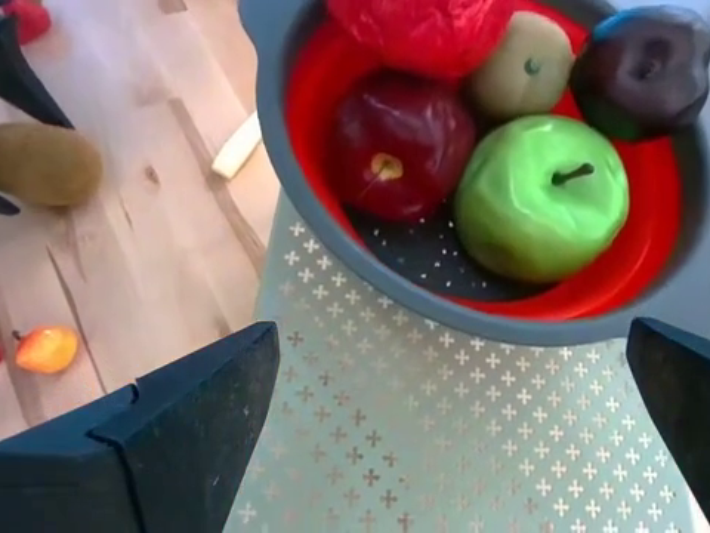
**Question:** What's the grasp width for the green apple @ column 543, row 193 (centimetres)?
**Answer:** 6.8 cm

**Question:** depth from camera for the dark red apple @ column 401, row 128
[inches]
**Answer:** 7.5 in

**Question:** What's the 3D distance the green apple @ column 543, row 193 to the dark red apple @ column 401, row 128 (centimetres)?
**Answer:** 6.4 cm

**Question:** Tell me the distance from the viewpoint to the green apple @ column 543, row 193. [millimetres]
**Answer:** 200 mm

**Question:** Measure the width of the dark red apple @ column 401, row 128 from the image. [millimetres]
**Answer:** 58 mm

